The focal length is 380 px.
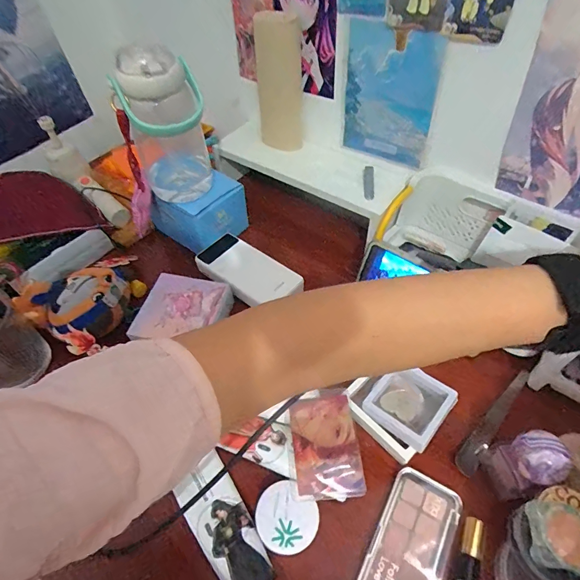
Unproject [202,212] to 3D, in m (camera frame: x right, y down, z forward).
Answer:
(-0.115, -0.101, 0.492)

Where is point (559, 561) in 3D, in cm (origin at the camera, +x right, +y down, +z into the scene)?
(19.3, 19.5, 27.0)

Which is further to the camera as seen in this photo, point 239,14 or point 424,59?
point 239,14

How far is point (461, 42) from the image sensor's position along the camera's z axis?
38.3 centimetres

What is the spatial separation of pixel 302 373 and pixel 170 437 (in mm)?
81

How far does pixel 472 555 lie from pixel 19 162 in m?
0.77

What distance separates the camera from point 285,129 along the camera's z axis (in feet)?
1.92

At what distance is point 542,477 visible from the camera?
11.88 inches

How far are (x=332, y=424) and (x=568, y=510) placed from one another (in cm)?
19.5

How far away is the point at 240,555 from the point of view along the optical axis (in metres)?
0.32

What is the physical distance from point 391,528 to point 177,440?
26.1 cm

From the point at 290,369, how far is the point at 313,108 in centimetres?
45.2

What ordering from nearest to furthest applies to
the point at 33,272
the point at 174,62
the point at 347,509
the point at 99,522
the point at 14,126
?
1. the point at 99,522
2. the point at 347,509
3. the point at 174,62
4. the point at 33,272
5. the point at 14,126

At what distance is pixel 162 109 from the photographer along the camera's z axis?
0.42 metres

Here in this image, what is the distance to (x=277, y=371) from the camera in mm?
213

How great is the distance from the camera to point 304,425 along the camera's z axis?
378 mm

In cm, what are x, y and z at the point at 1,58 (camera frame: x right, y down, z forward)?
(-39.9, -32.0, 52.0)

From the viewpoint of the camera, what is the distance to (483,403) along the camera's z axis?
0.41 meters

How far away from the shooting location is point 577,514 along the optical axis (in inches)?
11.06

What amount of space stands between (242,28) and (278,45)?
0.07m

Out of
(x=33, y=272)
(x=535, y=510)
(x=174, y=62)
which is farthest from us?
(x=33, y=272)

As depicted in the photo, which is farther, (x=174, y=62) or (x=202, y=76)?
(x=202, y=76)

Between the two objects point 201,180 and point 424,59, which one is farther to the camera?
point 201,180
